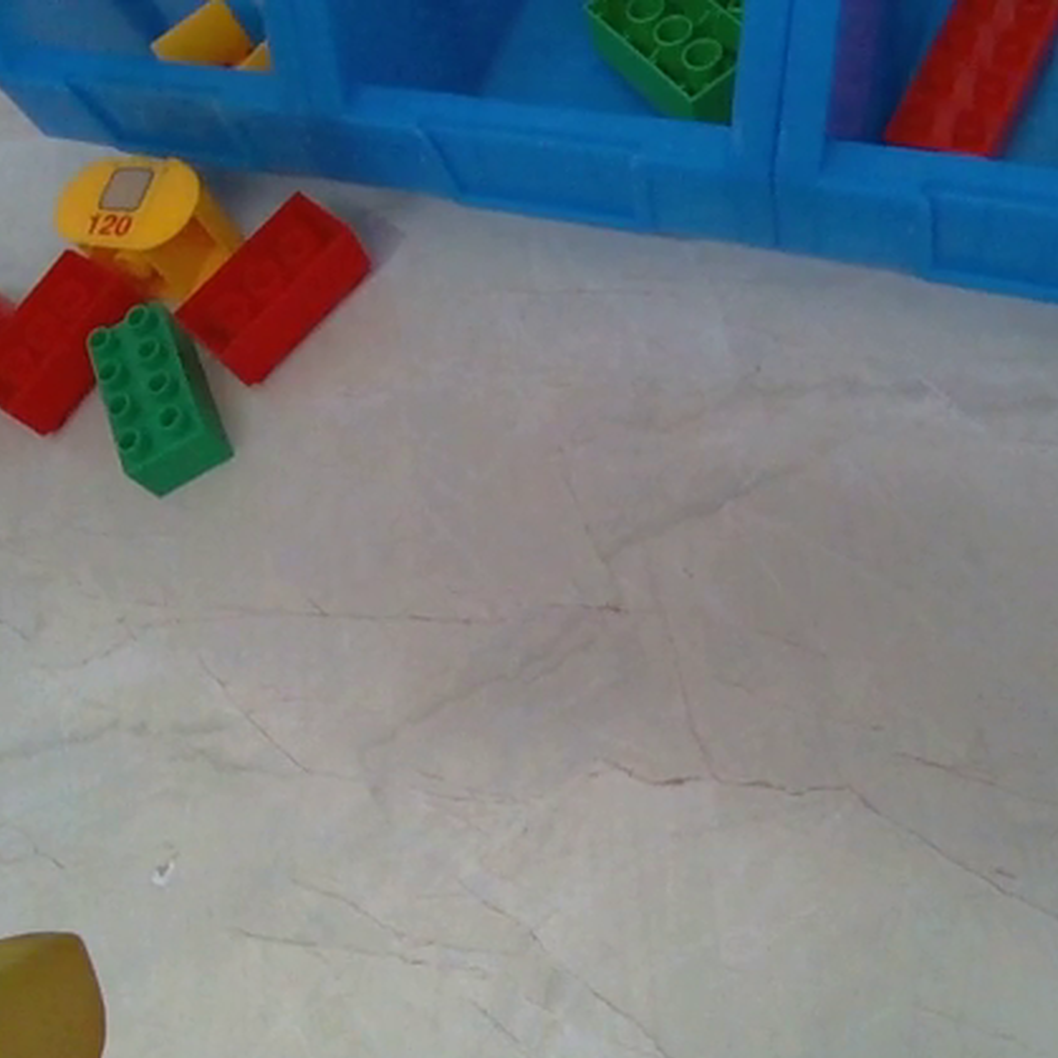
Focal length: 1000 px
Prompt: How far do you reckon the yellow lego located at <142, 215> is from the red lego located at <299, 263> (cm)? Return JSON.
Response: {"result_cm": 6.5}

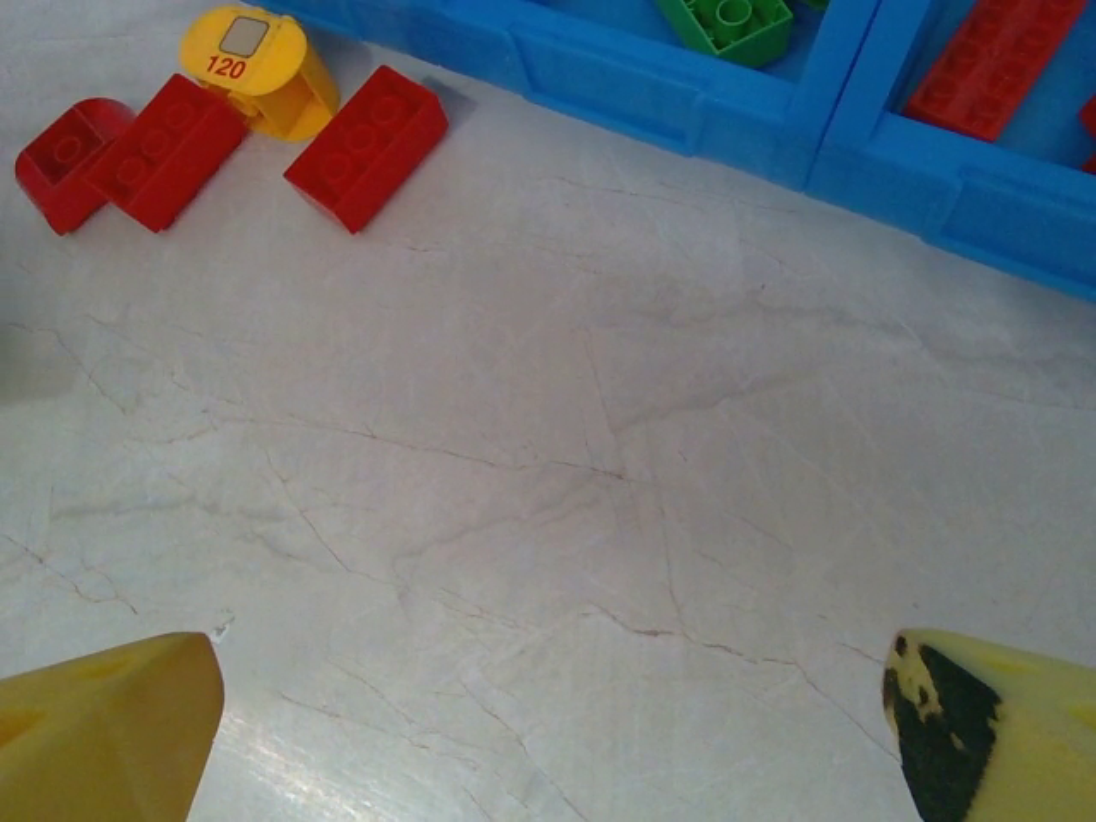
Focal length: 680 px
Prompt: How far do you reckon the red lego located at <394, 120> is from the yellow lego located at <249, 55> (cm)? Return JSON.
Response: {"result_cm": 7.3}

